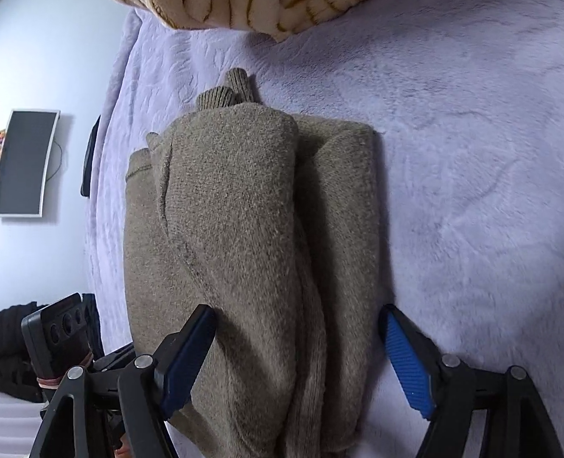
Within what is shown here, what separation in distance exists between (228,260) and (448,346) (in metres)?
0.09

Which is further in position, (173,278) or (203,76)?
(203,76)

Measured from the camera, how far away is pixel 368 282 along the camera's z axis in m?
0.10

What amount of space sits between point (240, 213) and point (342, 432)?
113 mm

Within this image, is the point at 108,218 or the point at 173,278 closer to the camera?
the point at 173,278

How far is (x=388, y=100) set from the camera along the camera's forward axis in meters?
0.10

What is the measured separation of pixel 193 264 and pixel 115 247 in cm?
43.4

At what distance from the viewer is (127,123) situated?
443 mm

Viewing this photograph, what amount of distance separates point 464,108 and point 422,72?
0.03 m

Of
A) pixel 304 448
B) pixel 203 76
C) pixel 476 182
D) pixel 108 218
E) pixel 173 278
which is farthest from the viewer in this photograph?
pixel 108 218

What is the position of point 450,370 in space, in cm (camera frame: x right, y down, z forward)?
(5.2, 4.4, 6.0)

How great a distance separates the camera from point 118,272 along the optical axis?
43.0 centimetres

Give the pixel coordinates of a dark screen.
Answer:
(22, 162)

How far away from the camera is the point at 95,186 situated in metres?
0.69

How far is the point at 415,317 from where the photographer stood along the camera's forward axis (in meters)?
0.09

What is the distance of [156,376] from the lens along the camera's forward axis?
6.8cm

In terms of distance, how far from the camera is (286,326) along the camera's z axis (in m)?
0.09

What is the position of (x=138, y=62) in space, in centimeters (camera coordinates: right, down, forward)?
(-34.8, -40.1, 46.3)
